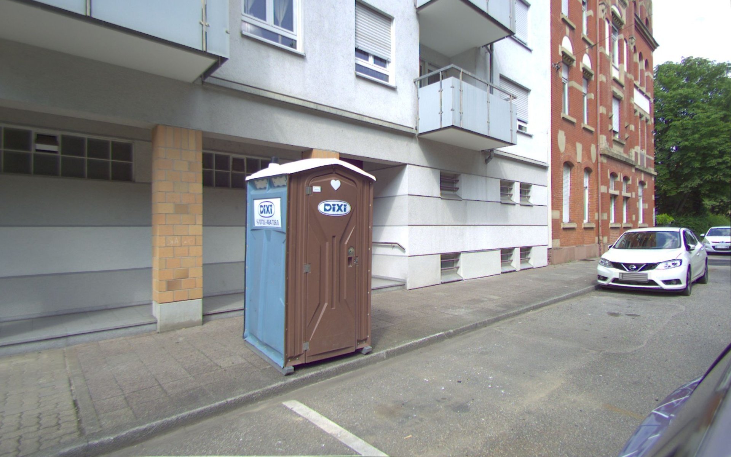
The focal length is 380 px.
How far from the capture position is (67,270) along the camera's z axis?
5619 mm

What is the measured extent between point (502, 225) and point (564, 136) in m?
5.64

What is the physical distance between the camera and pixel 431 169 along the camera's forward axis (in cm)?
924

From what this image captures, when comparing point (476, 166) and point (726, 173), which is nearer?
point (476, 166)

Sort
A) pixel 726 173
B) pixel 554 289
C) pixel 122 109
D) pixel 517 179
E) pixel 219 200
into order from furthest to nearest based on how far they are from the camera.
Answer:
pixel 726 173 → pixel 517 179 → pixel 554 289 → pixel 219 200 → pixel 122 109

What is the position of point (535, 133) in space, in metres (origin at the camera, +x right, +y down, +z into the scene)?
(6.01, -3.00, 12.98)

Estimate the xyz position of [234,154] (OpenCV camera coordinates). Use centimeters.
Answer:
(-247, -132, 741)

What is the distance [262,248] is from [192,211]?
1837mm

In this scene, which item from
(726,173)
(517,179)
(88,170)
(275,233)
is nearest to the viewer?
(275,233)

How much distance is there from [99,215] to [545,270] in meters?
11.7

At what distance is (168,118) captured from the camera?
17.6 feet

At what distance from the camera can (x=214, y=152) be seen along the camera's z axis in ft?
23.5

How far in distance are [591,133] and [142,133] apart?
56.8 ft

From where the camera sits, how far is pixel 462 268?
1012 centimetres

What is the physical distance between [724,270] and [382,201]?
39.4ft

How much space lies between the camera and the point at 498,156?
11.3 m

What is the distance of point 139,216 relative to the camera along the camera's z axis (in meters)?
6.26

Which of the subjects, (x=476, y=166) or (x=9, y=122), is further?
(x=476, y=166)

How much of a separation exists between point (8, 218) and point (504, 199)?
11.3 m

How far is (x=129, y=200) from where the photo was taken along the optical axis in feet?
20.2

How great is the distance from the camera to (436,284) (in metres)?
9.21

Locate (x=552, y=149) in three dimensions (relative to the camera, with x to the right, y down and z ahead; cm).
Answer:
(701, -262, 1378)

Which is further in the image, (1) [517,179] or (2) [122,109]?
(1) [517,179]
